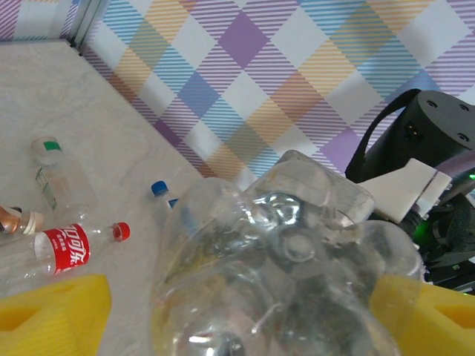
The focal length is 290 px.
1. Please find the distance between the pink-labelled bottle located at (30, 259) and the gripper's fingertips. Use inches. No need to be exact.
approx. 17 inches
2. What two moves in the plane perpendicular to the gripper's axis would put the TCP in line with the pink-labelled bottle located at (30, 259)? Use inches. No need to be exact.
left: 11 inches, down: 8 inches
